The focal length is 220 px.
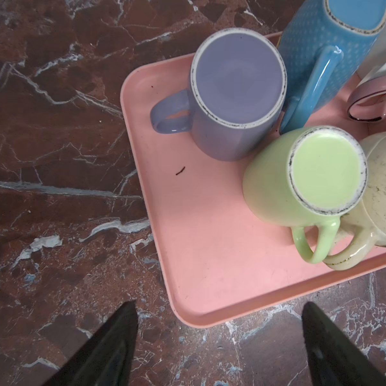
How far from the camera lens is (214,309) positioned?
0.235 metres

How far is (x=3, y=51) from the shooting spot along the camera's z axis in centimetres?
27.3

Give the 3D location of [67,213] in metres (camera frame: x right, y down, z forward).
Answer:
(-0.134, 0.020, 0.257)

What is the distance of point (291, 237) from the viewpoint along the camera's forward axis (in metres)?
0.232

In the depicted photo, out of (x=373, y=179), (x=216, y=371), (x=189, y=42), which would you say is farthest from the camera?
(x=189, y=42)

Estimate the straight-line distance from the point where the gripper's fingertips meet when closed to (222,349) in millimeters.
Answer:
181

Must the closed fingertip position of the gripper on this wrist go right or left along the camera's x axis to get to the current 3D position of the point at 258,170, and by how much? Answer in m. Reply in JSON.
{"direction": "right", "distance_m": 0.045}

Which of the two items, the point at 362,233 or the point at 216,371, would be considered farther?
the point at 216,371

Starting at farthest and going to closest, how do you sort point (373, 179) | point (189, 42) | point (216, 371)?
point (189, 42) > point (216, 371) > point (373, 179)

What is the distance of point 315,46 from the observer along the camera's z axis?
0.520 feet

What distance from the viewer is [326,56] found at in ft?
0.509

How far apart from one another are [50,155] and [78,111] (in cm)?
5.5

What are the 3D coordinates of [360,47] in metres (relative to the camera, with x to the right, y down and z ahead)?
(0.126, -0.102, 0.146)

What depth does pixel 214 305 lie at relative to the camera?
9.27 inches

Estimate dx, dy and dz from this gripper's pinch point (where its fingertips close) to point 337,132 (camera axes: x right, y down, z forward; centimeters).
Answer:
(8.7, -9.0, 4.3)

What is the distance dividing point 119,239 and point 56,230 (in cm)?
6.7

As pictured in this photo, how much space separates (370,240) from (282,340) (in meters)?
0.142

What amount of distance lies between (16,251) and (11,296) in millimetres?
44

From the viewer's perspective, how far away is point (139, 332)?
0.798ft

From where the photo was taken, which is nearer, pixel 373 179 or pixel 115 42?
pixel 373 179

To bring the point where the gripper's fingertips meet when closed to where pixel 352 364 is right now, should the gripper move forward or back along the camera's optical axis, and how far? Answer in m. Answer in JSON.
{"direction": "back", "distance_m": 0.038}

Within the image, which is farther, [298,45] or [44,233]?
[44,233]

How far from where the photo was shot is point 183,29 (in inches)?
10.20

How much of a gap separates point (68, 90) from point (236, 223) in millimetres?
234

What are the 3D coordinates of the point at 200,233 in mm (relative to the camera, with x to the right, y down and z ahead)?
(11, 42, 241)

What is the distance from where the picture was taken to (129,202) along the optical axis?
0.252 meters

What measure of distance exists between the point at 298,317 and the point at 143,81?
11.93 inches
